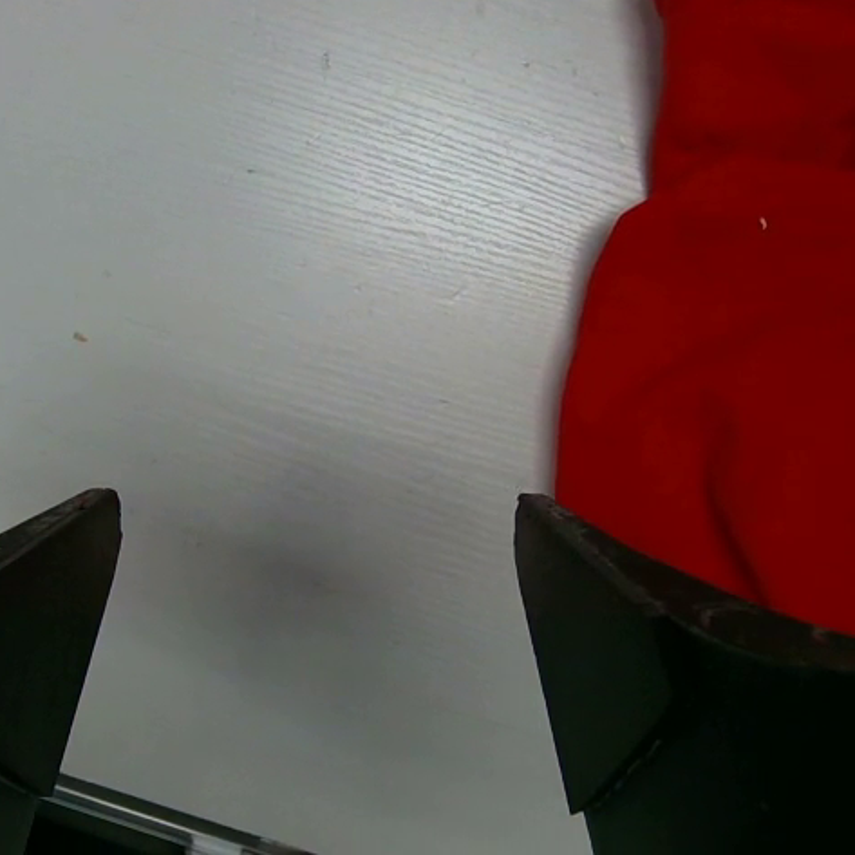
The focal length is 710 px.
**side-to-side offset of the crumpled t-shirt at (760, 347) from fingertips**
Something like 15.6 cm to the right.

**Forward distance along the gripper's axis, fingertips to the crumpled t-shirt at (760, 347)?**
Estimated 10.2 cm.

